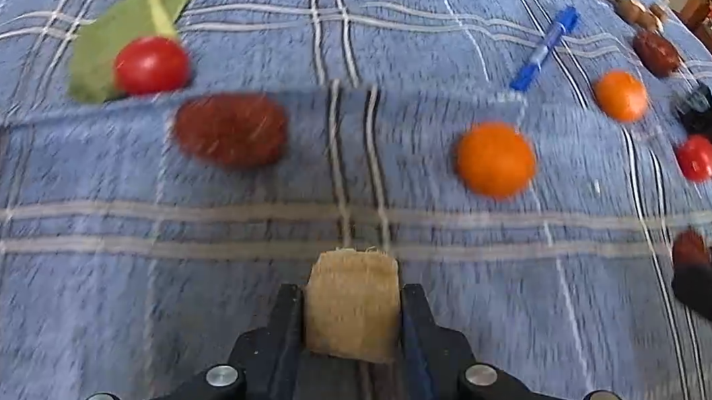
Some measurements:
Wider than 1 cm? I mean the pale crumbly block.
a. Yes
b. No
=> a
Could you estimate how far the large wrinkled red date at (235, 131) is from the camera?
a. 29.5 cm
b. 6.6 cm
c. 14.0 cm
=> c
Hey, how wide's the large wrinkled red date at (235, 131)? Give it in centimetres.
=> 2.7 cm
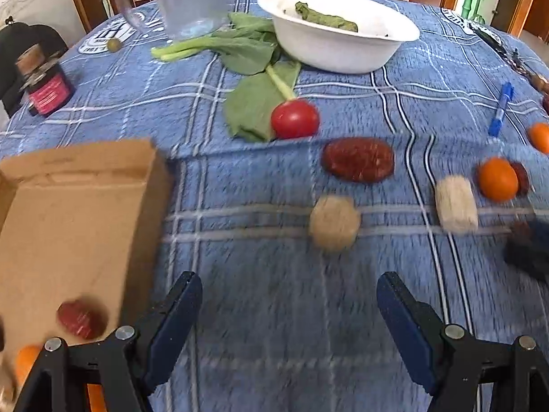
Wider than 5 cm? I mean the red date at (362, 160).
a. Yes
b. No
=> b
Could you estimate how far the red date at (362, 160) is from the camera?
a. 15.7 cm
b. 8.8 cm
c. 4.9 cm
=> a
